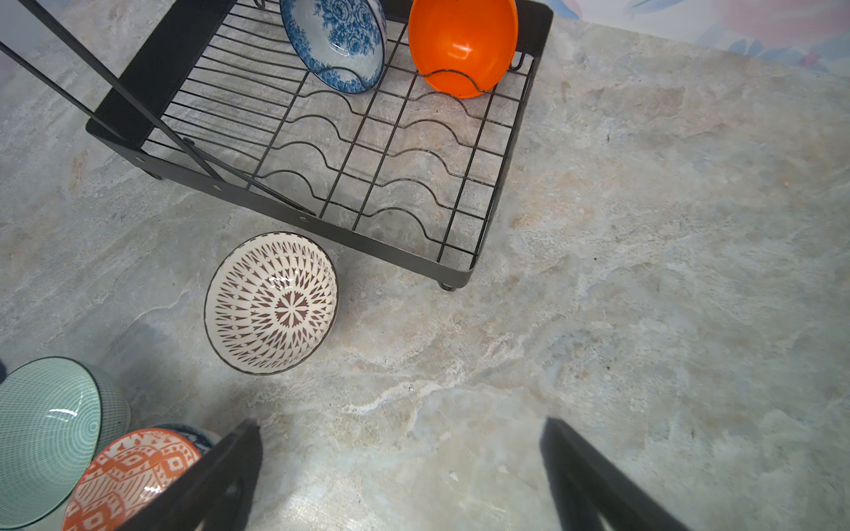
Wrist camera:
- Is the plain orange bowl at (x=461, y=34) less than 80 centimetres away from the gripper tips or not? Yes or no?
- yes
- left shift needed to align gripper with the blue-patterned white bowl at (x=334, y=30)? Yes or no?
- yes
- Please tell me the depth of the dish rack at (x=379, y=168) as seen from the camera. I need it in centimeters. Round it. Don't use digits.
- thirty-three centimetres
- Is the dish rack within 2 centimetres of the gripper's line of approach? Yes or no?
- no
